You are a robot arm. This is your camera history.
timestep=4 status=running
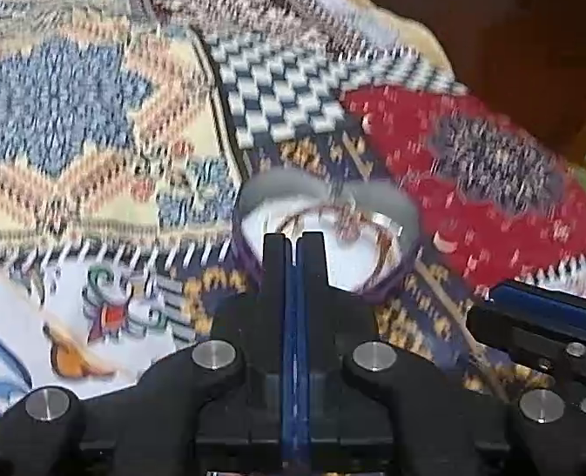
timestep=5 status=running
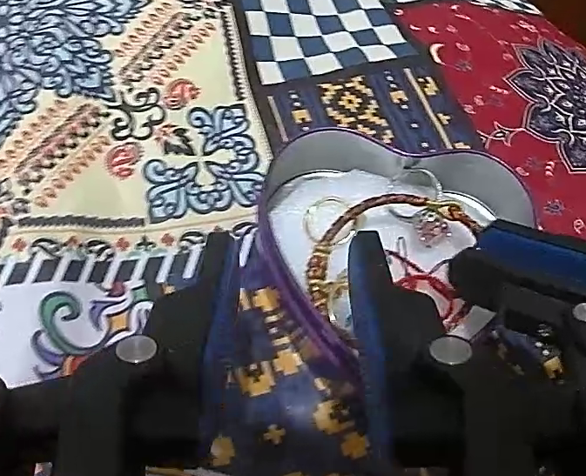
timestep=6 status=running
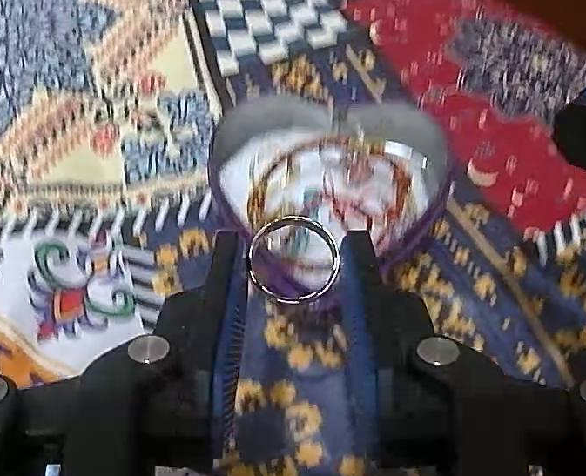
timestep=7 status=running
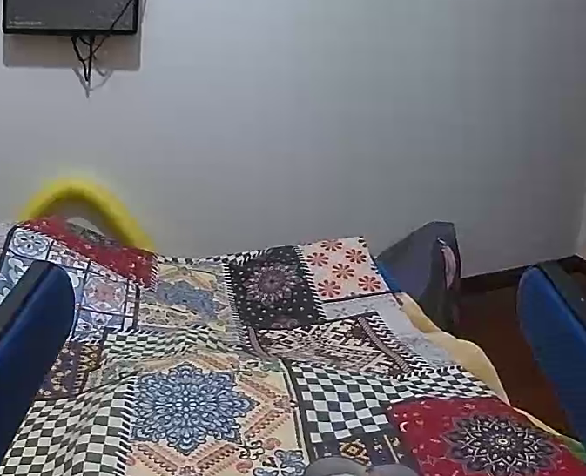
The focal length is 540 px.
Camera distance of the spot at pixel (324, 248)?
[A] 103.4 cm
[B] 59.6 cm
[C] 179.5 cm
[A]

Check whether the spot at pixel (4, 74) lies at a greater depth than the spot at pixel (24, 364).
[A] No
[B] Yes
[B]

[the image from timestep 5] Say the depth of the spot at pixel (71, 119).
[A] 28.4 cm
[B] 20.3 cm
[B]

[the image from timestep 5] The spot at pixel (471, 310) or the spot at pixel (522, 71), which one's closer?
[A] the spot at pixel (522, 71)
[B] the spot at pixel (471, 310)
[B]

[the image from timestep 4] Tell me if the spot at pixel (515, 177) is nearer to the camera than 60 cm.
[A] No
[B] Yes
[B]

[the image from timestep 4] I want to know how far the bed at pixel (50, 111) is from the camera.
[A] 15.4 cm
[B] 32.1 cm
[B]

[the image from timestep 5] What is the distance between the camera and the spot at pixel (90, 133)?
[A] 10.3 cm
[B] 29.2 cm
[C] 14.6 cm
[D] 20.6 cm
[D]

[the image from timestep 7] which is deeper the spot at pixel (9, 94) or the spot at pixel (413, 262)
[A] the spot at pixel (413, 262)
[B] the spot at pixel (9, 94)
[A]

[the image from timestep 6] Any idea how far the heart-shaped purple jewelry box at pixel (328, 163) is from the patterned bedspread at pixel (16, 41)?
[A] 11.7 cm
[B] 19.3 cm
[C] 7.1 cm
[B]

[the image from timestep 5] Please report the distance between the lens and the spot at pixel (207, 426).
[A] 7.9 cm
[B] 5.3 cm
[A]

